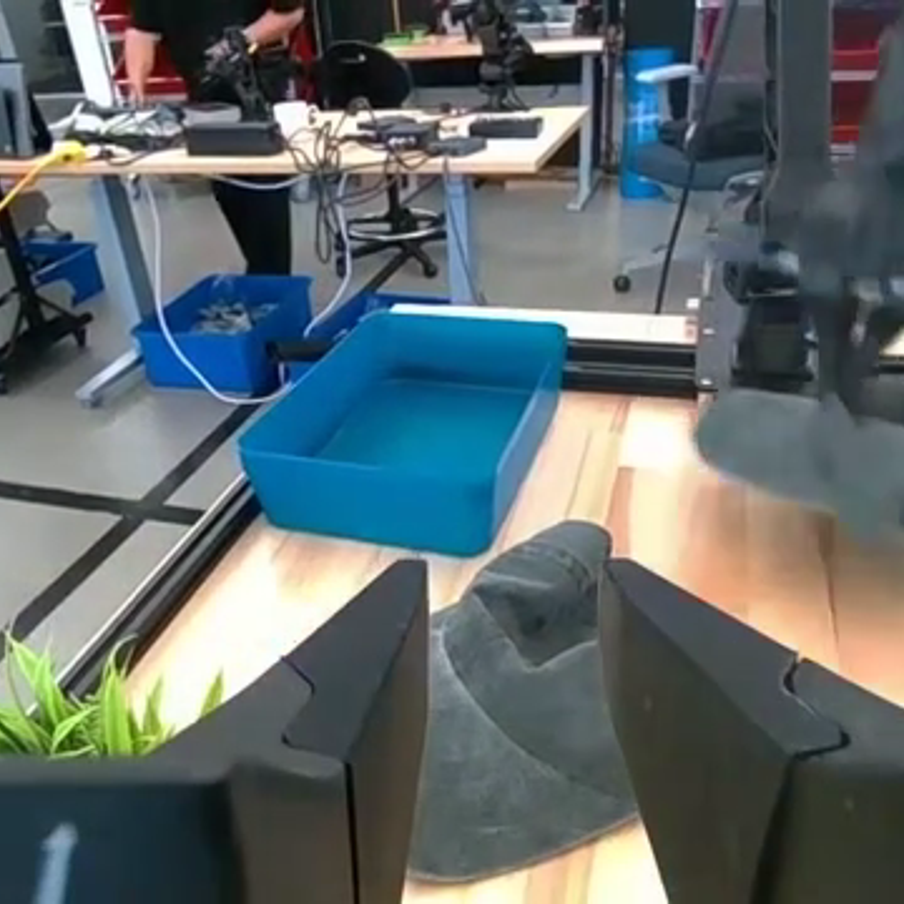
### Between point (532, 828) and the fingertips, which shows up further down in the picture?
point (532, 828)

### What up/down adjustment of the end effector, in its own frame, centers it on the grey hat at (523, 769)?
down by 0.208 m

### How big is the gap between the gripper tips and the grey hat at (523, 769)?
0.295 m

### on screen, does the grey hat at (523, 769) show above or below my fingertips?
below

